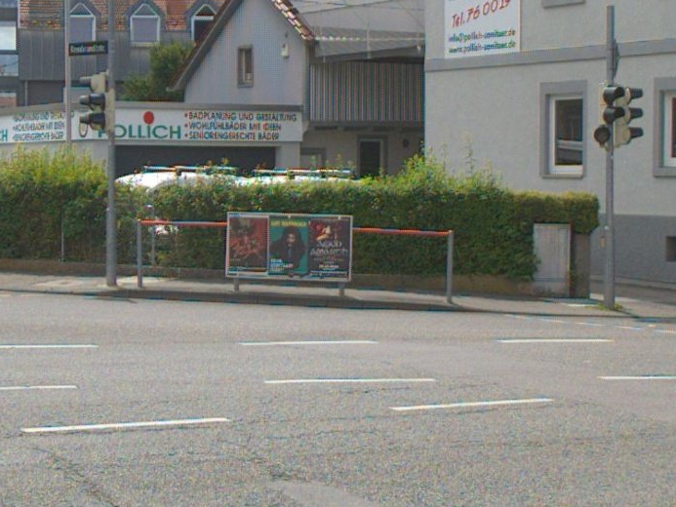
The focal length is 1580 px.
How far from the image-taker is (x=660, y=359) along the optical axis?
15401 mm

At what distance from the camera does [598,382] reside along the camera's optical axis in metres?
12.9

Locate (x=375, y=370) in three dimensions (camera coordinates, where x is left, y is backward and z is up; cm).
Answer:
(-30, -1304, -92)

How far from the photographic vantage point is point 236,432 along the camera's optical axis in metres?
9.71

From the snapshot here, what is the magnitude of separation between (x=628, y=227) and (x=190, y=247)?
8479 millimetres

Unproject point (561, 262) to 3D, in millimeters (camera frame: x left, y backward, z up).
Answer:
(-3465, -25063, -133)

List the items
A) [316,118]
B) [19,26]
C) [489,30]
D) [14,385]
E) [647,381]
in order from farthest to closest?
1. [19,26]
2. [316,118]
3. [489,30]
4. [647,381]
5. [14,385]

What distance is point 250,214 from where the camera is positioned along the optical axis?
23.3m

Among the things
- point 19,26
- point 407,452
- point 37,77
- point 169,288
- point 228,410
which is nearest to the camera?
point 407,452

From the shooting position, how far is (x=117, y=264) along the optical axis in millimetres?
24476

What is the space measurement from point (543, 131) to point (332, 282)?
26.5ft

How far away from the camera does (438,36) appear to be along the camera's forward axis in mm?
33437

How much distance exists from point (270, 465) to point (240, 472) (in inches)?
9.9

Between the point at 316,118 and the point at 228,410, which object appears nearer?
the point at 228,410

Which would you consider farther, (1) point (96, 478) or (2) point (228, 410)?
(2) point (228, 410)

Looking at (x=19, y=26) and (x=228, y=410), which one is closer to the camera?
(x=228, y=410)

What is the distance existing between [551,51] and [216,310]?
40.5 ft

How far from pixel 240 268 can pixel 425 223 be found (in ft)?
10.3

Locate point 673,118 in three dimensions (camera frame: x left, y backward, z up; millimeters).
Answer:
(-5931, -28694, 2301)

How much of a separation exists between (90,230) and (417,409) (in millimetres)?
16652

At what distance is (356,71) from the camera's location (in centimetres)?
3807

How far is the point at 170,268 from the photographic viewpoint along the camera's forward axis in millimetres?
25574

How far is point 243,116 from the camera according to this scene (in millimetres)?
36409
